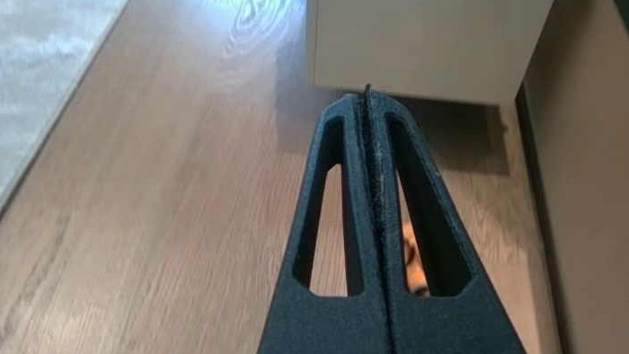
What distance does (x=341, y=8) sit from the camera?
922 millimetres

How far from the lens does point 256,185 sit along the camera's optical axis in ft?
3.42

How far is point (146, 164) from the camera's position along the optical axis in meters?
1.06

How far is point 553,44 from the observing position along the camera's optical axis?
1007mm

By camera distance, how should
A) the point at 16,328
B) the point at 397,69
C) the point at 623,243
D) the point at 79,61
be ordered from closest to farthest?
the point at 623,243
the point at 16,328
the point at 397,69
the point at 79,61

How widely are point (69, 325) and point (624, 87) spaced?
83.6 cm

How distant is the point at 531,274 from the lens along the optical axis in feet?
3.14

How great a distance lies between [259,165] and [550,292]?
54.0 centimetres

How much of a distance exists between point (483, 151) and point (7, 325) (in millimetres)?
866

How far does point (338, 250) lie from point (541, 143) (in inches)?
16.43

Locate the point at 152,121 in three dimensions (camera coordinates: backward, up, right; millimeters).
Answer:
(-1128, 110, -319)

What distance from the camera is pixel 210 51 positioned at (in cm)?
127.0

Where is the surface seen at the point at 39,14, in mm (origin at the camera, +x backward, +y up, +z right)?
(-1319, 379, -642)

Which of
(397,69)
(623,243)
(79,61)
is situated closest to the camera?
(623,243)

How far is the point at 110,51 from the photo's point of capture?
4.120 feet

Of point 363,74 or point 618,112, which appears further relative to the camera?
point 363,74

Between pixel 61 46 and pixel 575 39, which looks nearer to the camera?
pixel 575 39

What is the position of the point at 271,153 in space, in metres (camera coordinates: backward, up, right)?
(-1.093, 0.047, -0.083)

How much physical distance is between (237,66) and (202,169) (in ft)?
0.98

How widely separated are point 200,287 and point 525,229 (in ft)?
1.83

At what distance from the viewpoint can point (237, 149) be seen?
1095mm

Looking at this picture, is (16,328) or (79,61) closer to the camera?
(16,328)

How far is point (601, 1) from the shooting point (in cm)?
81.1
